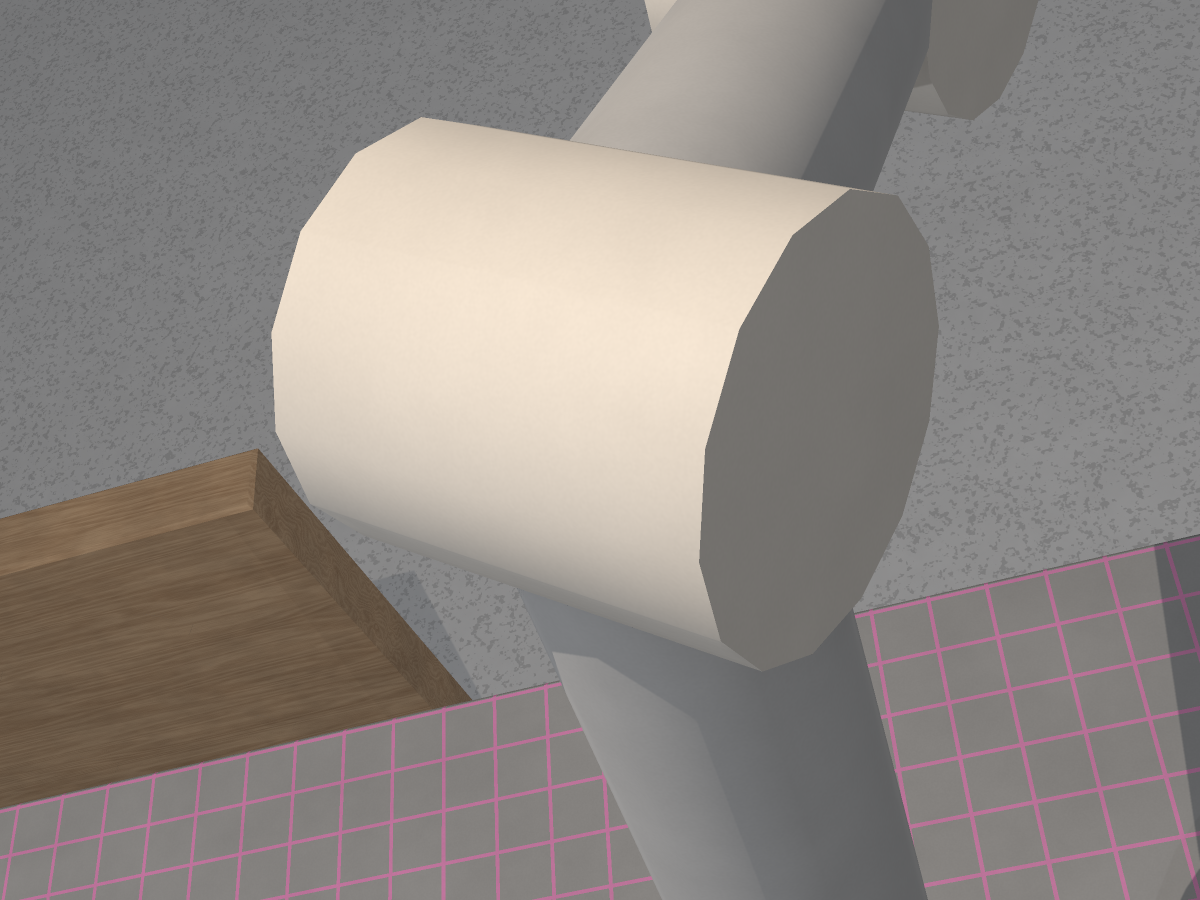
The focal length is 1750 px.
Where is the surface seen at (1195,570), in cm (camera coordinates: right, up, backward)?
(25.5, -5.2, -74.9)

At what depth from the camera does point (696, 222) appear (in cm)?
27.8

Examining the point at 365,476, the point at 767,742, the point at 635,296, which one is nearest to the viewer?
the point at 635,296

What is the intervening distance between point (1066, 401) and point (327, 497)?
5.700ft

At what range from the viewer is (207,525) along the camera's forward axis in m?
1.513

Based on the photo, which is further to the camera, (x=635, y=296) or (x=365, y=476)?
(x=365, y=476)

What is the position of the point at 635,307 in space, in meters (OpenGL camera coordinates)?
(0.006, 0.022, -0.273)

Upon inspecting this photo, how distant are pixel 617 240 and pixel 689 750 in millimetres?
117

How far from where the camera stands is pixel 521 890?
30.34 inches

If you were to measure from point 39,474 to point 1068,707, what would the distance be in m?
2.003

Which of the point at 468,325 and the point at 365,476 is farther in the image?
the point at 365,476

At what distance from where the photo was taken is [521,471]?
0.936 ft

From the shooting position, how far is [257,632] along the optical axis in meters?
1.652

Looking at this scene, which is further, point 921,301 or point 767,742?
point 767,742

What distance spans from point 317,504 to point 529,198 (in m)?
0.074

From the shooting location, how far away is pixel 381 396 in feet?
0.982

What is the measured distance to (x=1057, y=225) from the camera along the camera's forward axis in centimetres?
211.1

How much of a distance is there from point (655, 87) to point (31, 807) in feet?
2.175

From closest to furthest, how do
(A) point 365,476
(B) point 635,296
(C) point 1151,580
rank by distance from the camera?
(B) point 635,296 < (A) point 365,476 < (C) point 1151,580

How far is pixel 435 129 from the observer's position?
1.063 ft

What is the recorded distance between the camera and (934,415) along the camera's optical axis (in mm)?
2013

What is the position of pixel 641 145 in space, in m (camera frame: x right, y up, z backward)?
(0.008, 0.057, -0.331)

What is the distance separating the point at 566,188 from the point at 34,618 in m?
1.429
